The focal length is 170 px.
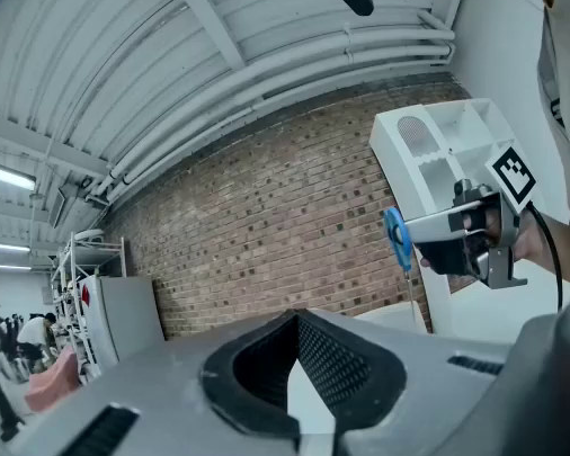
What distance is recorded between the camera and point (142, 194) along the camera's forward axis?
1.686 m

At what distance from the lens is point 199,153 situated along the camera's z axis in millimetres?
1480

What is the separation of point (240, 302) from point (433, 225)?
125.4 centimetres

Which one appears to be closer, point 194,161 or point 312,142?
point 312,142

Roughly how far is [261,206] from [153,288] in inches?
56.06

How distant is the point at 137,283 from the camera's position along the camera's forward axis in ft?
4.019

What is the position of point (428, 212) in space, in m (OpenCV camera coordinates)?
(0.645, -0.071, 0.622)

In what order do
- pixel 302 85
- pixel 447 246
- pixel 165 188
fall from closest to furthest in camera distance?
pixel 447 246 < pixel 302 85 < pixel 165 188

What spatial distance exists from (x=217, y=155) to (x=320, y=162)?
912 mm

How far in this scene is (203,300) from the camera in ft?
4.132

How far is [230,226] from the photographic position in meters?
1.267

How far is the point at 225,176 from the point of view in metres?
1.346

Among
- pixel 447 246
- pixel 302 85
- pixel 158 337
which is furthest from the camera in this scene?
pixel 158 337

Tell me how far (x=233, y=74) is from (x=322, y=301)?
1633mm

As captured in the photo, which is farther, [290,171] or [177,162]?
[177,162]

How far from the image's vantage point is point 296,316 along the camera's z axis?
10.0cm

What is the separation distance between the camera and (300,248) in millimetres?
1101

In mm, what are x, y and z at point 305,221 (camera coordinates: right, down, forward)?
(138, -45, 1113)

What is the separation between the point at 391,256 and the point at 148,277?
202.5 centimetres

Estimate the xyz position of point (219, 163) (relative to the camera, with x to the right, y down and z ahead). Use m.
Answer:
(-0.578, -0.561, 1.388)

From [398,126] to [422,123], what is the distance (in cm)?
16.2

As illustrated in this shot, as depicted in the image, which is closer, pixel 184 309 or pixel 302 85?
pixel 302 85

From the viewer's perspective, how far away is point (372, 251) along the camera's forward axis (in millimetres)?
973
